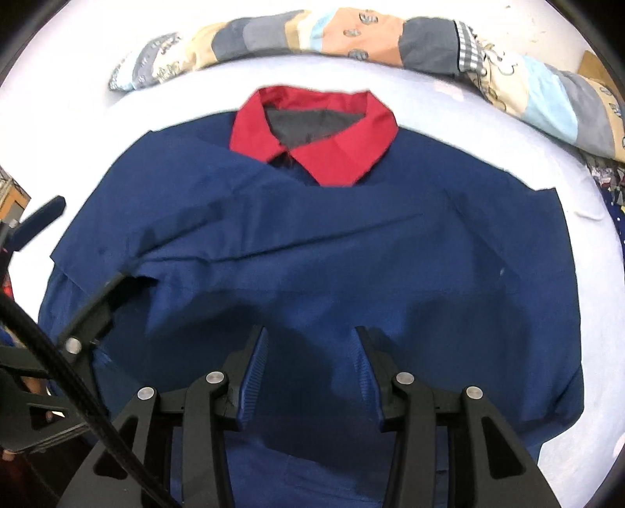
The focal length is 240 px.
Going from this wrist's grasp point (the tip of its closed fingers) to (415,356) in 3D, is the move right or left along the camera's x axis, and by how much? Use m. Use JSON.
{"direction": "right", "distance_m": 0.057}

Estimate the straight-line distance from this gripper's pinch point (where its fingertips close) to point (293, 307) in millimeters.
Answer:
18

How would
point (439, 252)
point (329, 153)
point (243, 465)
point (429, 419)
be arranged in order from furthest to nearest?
point (329, 153) > point (439, 252) > point (243, 465) > point (429, 419)

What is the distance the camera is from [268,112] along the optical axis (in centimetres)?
23.1

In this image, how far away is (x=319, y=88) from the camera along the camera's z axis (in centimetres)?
25.2

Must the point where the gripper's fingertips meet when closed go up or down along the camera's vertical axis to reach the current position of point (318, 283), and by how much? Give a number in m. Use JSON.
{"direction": "up", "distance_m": 0.028}

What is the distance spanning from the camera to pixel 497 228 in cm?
13.8

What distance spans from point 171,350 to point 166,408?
0.079 meters

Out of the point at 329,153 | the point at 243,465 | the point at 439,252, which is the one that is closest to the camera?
the point at 243,465

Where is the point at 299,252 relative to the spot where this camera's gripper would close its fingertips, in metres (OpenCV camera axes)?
(-0.006, -0.046, 0.009)

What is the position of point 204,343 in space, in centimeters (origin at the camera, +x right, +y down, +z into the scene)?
(-6.3, 4.5, 12.9)

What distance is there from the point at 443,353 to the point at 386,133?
0.193 meters

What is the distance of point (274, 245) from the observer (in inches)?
5.56

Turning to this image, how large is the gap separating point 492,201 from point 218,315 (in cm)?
22.1

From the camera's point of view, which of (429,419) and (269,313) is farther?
(269,313)

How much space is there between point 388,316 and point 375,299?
0.46 inches

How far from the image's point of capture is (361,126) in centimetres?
19.8

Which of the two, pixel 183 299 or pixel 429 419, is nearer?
pixel 429 419

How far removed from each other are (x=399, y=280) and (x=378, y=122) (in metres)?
0.167

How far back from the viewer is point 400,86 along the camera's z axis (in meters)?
0.253

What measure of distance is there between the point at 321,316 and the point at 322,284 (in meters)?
0.018

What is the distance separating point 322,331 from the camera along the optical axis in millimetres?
126

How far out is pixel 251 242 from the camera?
14.4cm

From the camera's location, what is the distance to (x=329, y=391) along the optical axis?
0.376ft

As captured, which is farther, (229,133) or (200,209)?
(229,133)

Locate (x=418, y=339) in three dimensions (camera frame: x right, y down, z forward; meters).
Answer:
(0.061, 0.039, 0.118)

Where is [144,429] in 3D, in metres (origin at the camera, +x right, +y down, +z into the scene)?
(-0.049, 0.048, 0.046)
